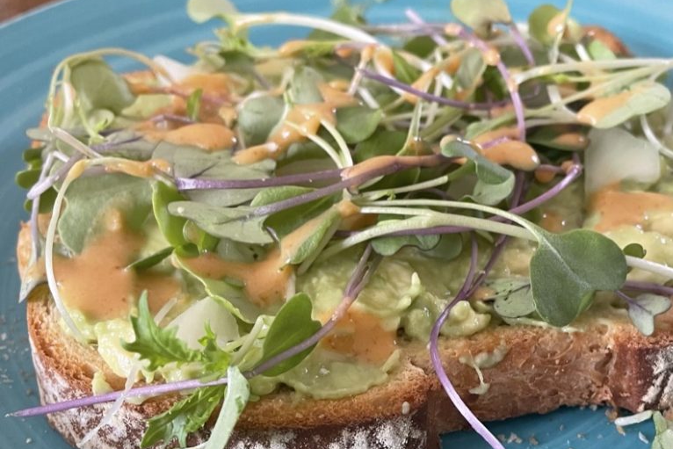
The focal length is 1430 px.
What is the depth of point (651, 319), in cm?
23.3
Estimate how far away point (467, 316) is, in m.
0.229
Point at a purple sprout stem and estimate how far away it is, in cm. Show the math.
Pixel: (191, 385)
Edges: (7, 414), (365, 282)
Span in pixels = √((365 - 7)² + (414 - 282)²) = 382 px
True span ≈ 5.8 cm
Distance = focal length · true span / span in pixels = 1430 · 5.8 / 382 = 21.7 cm
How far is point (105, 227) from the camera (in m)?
0.229
